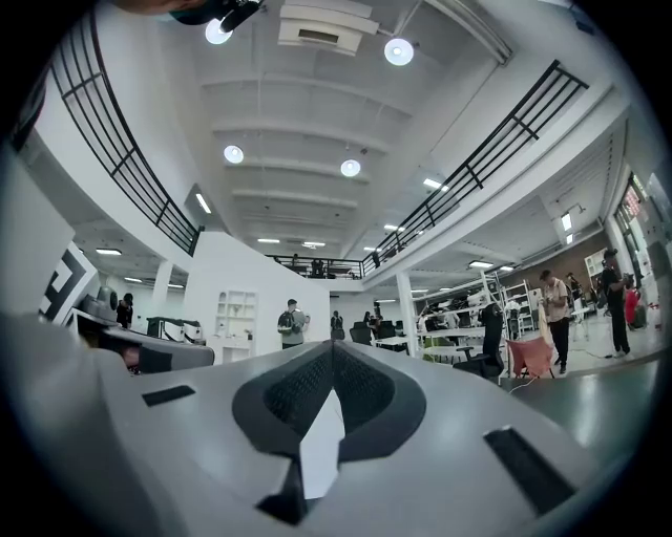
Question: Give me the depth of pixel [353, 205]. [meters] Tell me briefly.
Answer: The camera's distance to pixel [353, 205] comes out to 6.24 meters.

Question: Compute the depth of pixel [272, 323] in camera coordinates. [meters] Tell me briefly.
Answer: Along the camera's viewing axis, pixel [272, 323] is 3.38 meters out.

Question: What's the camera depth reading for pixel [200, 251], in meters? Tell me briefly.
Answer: The range from the camera to pixel [200, 251] is 3.46 meters.

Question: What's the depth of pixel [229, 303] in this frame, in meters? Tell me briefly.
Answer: Looking through the camera, pixel [229, 303] is about 3.23 meters away.

